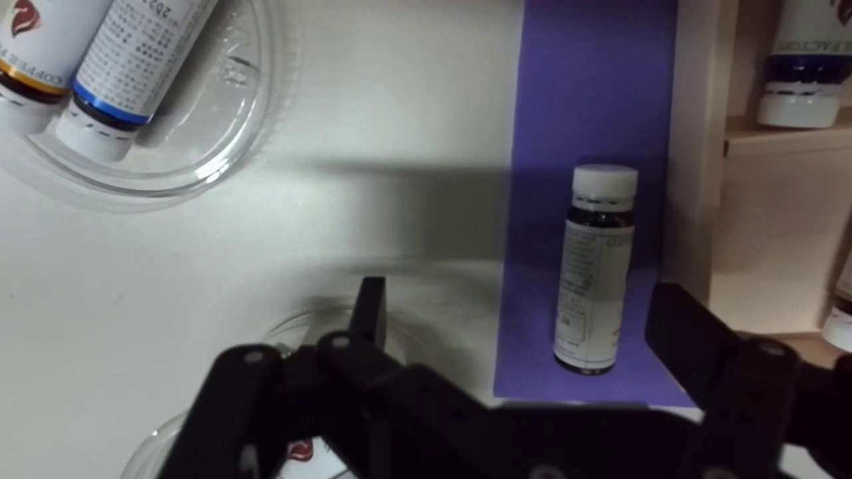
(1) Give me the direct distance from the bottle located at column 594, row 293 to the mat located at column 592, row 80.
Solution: 7.7 cm.
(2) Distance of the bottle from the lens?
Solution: 17.6 cm.
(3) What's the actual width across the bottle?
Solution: 2.3 cm.
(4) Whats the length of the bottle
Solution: 7.8 cm.
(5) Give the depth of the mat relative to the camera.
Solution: 17.7 cm.
